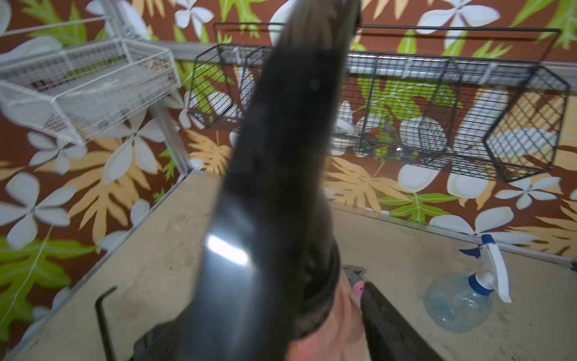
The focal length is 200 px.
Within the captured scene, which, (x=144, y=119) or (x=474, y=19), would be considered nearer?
(x=474, y=19)

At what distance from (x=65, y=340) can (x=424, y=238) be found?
2.819ft

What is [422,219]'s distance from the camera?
1.955 ft

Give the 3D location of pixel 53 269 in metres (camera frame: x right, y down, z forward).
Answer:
(-0.559, 0.199, 0.483)

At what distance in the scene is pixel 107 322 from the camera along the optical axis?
0.440m

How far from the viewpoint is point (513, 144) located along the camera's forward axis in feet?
1.303

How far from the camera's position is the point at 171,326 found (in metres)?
0.070

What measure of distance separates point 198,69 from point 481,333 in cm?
83.8

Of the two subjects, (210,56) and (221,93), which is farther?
(221,93)

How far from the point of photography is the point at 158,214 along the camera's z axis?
0.640m

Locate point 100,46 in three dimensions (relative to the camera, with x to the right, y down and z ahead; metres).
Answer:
(-0.436, -0.289, 0.470)

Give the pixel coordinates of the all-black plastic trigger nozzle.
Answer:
(281, 156)

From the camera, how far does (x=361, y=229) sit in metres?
0.576

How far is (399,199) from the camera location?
580mm

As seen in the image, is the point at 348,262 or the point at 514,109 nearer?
the point at 514,109

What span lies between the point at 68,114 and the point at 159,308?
0.396 m

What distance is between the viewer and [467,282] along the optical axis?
1.162ft

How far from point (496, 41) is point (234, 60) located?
1.524 feet
